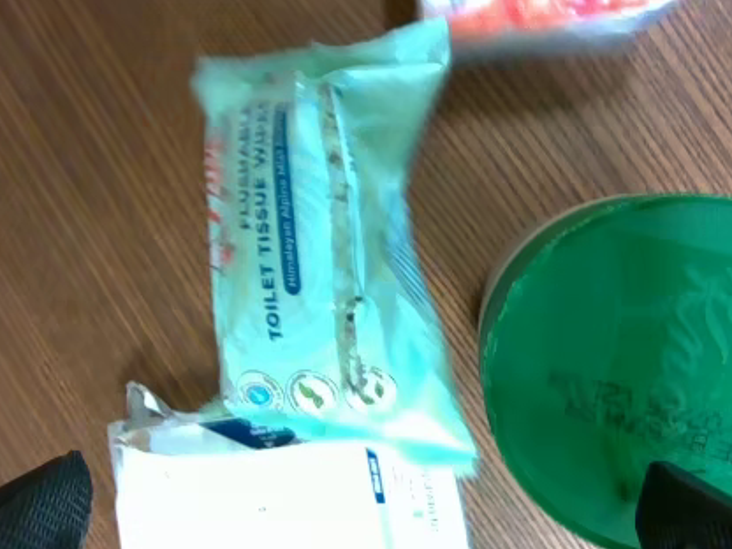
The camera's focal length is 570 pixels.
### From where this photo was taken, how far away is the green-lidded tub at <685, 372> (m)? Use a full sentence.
Along the camera's viewing axis, the green-lidded tub at <685, 372> is 0.096 metres out.

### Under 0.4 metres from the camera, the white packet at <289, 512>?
yes

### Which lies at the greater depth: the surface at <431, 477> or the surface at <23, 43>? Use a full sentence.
Of the surface at <431, 477> and the surface at <23, 43>, the one with the larger depth is the surface at <23, 43>.

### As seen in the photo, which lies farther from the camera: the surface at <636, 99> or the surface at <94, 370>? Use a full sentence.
Of the surface at <636, 99> and the surface at <94, 370>, the more distant from the viewpoint is the surface at <94, 370>.

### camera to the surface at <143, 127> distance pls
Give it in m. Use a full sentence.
The photo places the surface at <143, 127> at a depth of 0.211 metres.

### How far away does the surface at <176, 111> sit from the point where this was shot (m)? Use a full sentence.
The surface at <176, 111> lies at roughly 0.208 metres from the camera.

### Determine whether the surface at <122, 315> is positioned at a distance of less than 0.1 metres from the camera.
no

